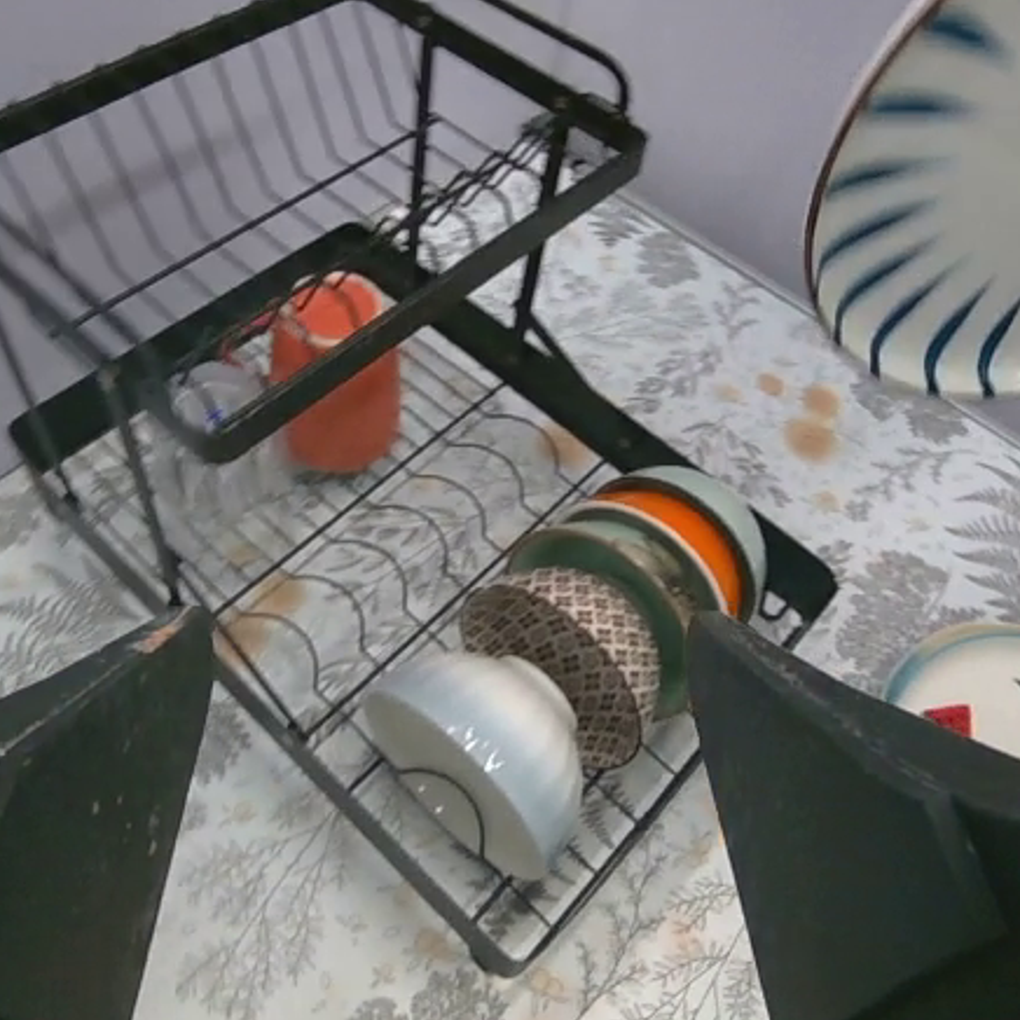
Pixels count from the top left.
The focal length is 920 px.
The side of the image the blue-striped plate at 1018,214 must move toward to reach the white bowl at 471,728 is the left.
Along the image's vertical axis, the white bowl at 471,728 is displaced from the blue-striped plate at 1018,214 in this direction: down.
